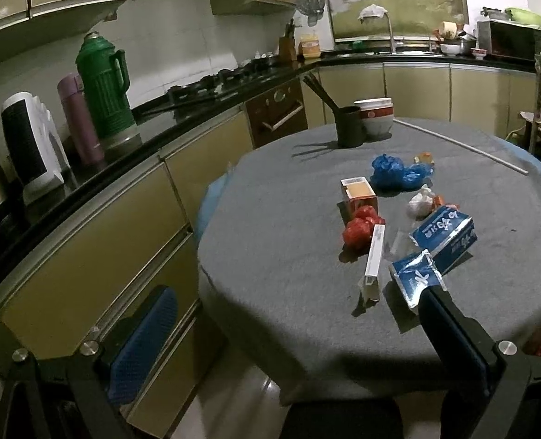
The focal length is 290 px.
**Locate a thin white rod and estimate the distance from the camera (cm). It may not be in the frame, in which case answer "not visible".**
(458, 143), 62.2 cm

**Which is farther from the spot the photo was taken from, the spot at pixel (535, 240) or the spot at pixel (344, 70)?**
It would be the spot at pixel (344, 70).

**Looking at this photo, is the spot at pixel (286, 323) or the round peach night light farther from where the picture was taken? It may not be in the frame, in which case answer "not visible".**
not visible

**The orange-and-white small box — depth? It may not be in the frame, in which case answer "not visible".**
Approximately 45.4 cm.

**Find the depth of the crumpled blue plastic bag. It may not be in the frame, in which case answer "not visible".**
Estimated at 48.8 cm.

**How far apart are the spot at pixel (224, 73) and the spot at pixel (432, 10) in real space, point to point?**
Best guess: 168.9 cm.

